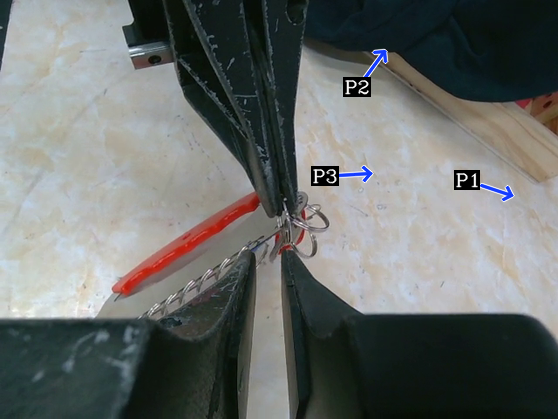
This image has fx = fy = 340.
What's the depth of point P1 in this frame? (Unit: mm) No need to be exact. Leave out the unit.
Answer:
396
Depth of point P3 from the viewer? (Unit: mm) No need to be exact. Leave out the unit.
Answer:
334
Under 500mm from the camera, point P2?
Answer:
Yes
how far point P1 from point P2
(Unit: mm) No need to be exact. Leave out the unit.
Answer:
224
